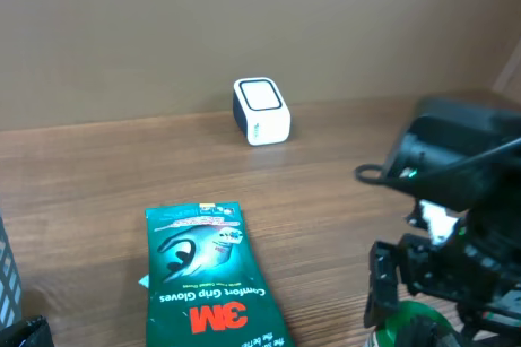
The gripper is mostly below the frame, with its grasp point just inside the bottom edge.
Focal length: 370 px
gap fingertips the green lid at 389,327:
0.286 meters.
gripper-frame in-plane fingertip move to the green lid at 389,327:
0.143 meters right; 0.172 meters down.
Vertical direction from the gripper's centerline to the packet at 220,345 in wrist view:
Down.
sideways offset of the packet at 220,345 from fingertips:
0.009 meters left.
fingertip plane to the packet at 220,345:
0.176 meters.
